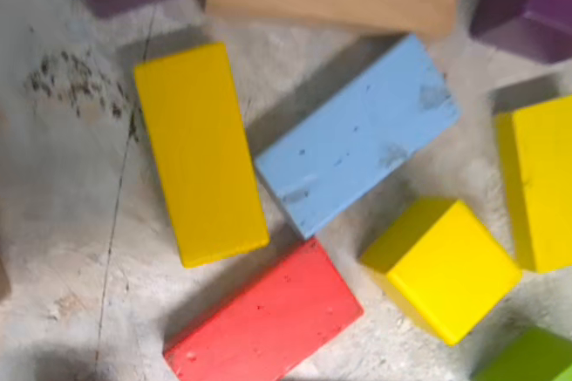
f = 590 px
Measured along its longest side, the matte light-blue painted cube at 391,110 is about 61 millimeters.
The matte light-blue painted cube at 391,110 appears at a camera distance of 179 millimeters.
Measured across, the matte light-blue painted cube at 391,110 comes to 29 millimeters.
